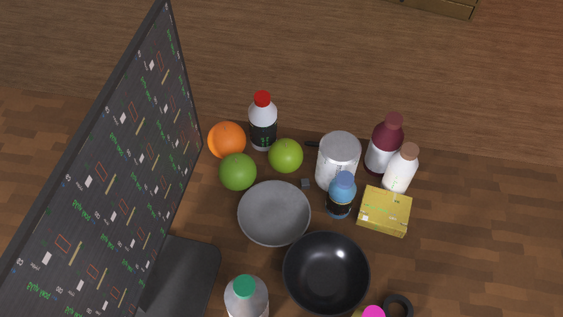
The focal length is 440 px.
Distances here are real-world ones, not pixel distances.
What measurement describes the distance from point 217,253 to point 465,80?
188.9cm

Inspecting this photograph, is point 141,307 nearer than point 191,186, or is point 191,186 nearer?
point 141,307

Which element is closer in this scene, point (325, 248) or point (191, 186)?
point (325, 248)

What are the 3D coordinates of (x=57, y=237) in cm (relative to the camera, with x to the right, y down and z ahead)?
(-20.7, 7.3, 41.0)

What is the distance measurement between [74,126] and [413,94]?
1685 millimetres

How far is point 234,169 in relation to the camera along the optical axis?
797 mm

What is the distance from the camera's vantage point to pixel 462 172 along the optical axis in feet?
2.876

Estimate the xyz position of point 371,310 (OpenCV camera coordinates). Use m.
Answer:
(0.122, 0.205, 0.600)

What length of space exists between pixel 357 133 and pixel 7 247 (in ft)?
5.912

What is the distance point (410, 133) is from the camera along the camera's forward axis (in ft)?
6.765

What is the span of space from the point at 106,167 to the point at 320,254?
1.388ft

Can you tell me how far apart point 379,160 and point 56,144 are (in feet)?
2.100

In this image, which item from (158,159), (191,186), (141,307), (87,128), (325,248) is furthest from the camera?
(191,186)

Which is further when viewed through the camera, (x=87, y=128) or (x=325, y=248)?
(x=325, y=248)

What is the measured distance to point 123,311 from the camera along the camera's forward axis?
1.960 feet

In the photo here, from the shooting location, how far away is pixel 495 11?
99.64 inches

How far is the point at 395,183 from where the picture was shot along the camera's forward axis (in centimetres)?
80.1

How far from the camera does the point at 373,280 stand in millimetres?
758

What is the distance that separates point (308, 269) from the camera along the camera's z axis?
2.501ft

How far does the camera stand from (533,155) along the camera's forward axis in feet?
6.580

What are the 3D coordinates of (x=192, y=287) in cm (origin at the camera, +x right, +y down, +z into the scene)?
(-14.8, 21.4, 73.7)

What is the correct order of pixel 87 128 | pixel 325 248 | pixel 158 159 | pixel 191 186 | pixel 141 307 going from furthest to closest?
pixel 191 186, pixel 325 248, pixel 141 307, pixel 158 159, pixel 87 128

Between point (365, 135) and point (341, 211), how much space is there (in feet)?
4.287
